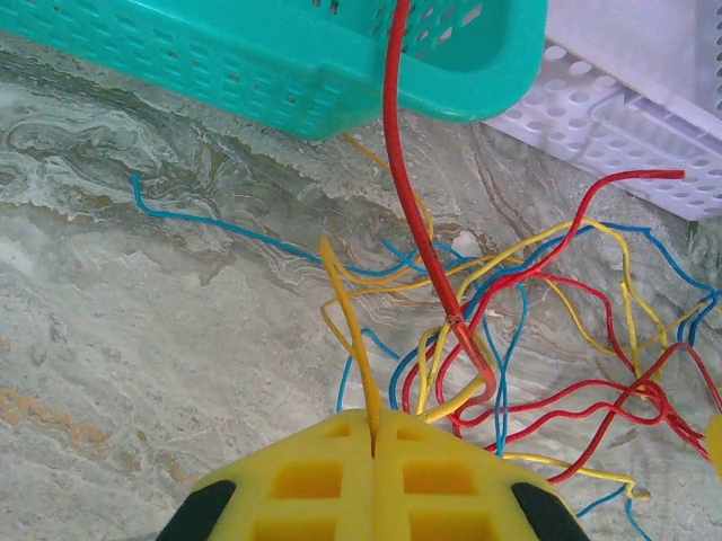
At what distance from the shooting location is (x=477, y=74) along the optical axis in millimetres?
119

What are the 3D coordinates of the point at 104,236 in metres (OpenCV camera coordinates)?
(-0.104, -0.014, 0.174)

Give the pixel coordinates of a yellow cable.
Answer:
(352,327)

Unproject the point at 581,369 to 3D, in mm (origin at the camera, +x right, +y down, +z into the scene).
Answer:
(124, 57, 254)

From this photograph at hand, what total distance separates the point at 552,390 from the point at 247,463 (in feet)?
0.709

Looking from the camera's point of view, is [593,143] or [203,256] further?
[593,143]

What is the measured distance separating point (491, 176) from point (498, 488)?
0.217 meters

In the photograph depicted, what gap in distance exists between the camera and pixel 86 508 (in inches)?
6.18

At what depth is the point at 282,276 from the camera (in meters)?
0.198

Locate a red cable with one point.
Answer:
(402, 173)

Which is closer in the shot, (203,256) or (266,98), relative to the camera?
(266,98)

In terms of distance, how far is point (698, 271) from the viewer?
0.310m

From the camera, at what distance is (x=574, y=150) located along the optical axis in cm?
25.1

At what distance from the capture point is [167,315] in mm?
178

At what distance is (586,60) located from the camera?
0.176 metres

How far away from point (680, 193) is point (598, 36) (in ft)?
0.418

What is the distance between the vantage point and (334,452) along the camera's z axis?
0.238 feet

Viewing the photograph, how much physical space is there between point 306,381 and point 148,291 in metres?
0.075

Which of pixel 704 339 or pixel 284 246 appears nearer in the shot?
pixel 284 246
